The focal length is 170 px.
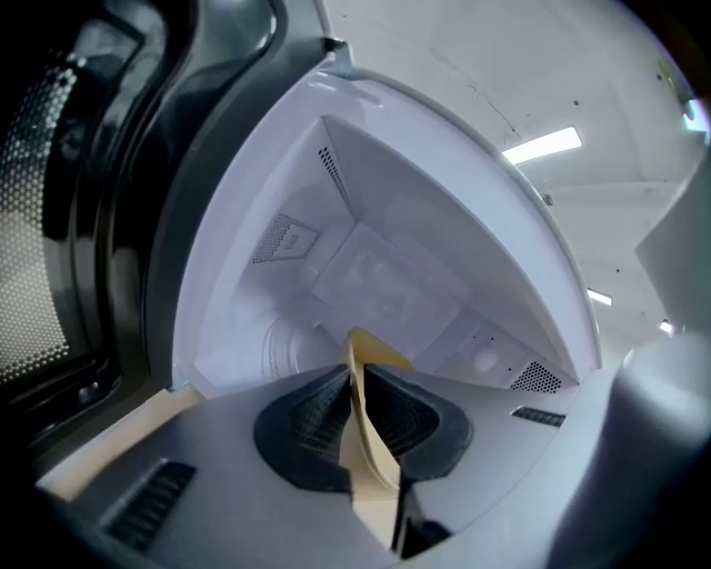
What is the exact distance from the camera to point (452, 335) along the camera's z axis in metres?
0.29

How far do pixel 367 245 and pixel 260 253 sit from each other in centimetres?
20.2

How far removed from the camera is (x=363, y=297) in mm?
329

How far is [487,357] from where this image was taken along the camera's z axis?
193mm

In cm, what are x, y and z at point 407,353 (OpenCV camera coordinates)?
(10.9, 15.0, 33.6)

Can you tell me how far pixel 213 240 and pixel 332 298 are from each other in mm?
275

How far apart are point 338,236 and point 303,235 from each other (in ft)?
0.31

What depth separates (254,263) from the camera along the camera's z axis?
0.15 meters

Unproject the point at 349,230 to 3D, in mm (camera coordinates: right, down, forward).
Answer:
(-13, -99, 301)

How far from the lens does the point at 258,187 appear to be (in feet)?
0.21

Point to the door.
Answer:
[67, 212]

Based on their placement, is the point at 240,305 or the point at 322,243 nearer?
the point at 240,305

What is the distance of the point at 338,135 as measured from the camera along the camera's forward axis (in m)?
0.06

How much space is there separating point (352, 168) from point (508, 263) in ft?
0.34

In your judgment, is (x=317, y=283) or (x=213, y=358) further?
(x=317, y=283)

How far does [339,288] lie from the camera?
332mm

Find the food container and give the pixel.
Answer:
(369,355)

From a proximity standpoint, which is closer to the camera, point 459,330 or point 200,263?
point 200,263

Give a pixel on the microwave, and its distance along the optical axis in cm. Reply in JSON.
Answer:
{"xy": [367, 261], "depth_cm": 31.7}

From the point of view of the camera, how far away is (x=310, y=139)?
0.200 ft
